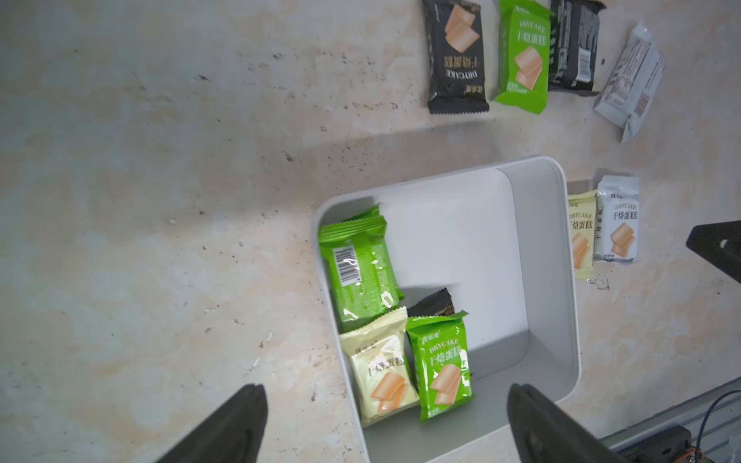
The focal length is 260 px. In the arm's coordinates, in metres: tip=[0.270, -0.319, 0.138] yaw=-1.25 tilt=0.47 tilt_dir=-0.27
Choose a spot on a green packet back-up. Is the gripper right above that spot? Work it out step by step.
Green packet back-up: pixel (361, 277)
Where the gripper would land: (339, 303)
Error right in the image ≈ 0.015 m
Error up in the image ≈ 0.017 m
Image right, in the arm's axes = (cos(yaw), sin(yaw)) = (cos(-1.25), sin(-1.25)) = (0.315, -0.949)
Image up, in the arm's axes = (-sin(yaw), cos(yaw)) = (0.949, 0.315)
Move = error right · image right + error up · image up = 0.015 · (0.315, -0.949) + 0.017 · (0.949, 0.315) = (0.021, -0.009) m
Target = tip + move = (0.270, -0.319) + (0.021, -0.009) = (0.291, -0.328) m
Length of the move = √(0.021² + (-0.009)²) = 0.023 m
Lined up (within 0.02 m)? 0.023 ≥ 0.02, so no
